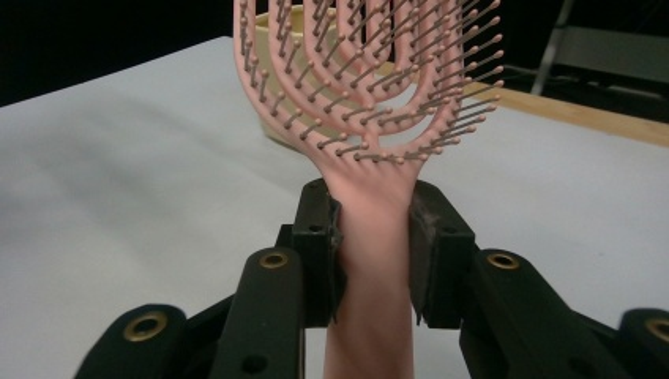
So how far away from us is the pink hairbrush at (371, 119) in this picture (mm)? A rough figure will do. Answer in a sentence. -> The camera sees the pink hairbrush at (371, 119) at a depth of 76mm.
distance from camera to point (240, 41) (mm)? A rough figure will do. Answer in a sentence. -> The camera depth at point (240, 41) is 78mm.
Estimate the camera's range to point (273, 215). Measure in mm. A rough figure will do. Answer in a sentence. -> The z-distance from the camera to point (273, 215) is 261mm.
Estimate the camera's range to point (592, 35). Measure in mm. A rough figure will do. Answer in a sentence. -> Point (592, 35) lies at roughly 1309mm from the camera.
